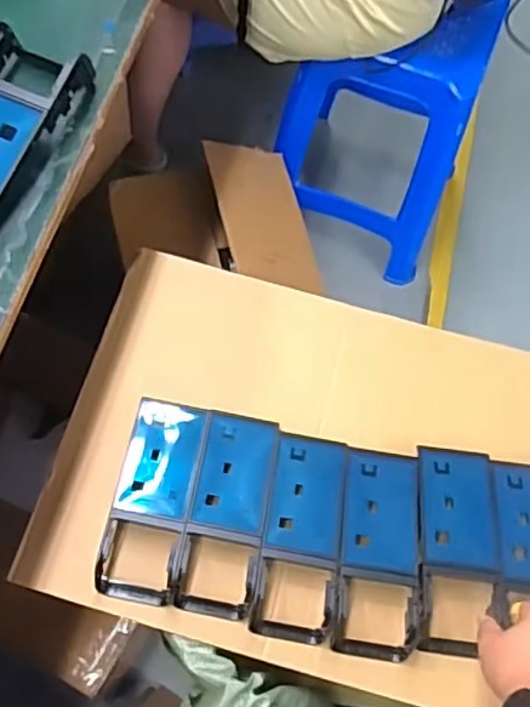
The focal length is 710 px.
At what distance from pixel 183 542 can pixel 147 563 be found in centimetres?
5.2

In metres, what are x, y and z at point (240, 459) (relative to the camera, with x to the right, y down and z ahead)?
(-0.026, 0.113, 0.741)

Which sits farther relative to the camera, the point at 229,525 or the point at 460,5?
the point at 460,5

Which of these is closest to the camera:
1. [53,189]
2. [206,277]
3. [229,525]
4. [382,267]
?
[53,189]

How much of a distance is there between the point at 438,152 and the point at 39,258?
0.84 m

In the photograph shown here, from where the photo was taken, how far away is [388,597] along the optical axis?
70.2cm

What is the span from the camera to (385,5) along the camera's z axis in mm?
1009

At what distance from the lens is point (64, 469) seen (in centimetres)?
72.1

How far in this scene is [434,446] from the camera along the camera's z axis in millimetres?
779

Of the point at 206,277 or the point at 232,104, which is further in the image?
the point at 232,104

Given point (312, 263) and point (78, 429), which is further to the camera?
point (312, 263)

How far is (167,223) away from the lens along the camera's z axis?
3.799 ft

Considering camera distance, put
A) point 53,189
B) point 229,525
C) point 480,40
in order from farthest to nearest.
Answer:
point 480,40 > point 229,525 > point 53,189

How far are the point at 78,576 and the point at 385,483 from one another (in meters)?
0.33

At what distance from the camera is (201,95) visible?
1.57m

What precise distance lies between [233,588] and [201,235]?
638mm

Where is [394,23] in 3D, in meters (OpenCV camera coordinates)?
(0.172, -0.441, 1.034)

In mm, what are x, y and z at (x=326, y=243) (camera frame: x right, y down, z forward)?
(118, -211, 1437)

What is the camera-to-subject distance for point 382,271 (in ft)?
4.77

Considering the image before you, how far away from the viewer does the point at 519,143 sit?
1796 mm

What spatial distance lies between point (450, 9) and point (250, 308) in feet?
2.09

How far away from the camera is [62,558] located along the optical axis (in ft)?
2.25

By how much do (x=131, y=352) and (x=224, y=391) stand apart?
4.49 inches
